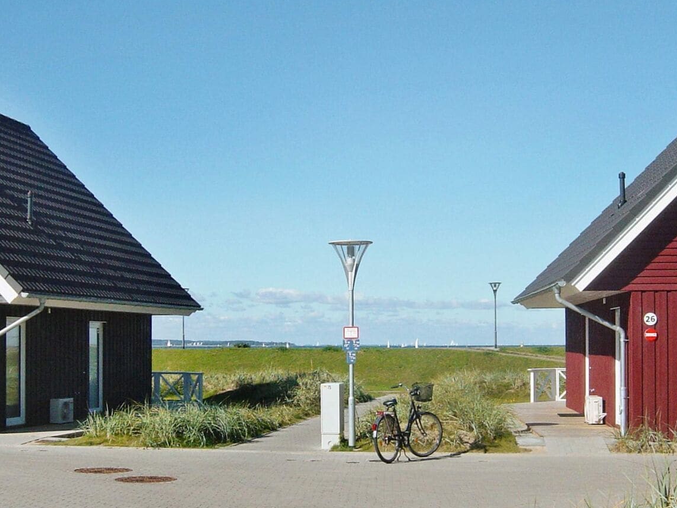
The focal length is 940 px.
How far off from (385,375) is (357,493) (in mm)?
37652

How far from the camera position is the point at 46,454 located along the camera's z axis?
52.8 feet

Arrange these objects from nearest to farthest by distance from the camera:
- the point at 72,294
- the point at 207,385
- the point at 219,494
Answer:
1. the point at 219,494
2. the point at 72,294
3. the point at 207,385

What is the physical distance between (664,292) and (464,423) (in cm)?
453

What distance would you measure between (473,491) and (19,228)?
1270cm

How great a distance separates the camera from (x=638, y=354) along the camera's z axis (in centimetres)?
1784

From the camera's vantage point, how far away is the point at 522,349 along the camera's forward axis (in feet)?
219

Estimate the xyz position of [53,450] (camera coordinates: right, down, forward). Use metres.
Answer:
(-5.09, 3.50, 16.87)

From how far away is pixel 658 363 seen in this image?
1784cm

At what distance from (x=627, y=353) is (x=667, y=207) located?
289 centimetres

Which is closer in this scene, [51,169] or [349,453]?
[349,453]

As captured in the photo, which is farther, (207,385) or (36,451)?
(207,385)

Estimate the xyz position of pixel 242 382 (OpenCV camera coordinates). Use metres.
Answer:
(-3.19, 4.29, 31.40)

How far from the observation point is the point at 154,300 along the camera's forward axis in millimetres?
24898

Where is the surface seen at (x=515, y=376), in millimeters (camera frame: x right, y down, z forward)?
(6385, 4422, 34138)

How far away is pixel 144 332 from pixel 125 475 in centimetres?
1286

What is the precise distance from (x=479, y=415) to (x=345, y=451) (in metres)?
2.65

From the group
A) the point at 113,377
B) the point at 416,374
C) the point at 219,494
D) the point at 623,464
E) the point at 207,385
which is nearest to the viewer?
the point at 219,494

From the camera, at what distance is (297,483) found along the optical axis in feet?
43.2

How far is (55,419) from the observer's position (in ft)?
69.9

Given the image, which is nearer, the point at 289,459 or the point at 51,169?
the point at 289,459

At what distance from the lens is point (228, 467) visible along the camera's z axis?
14834 mm

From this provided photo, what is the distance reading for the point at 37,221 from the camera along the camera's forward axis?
22.1m
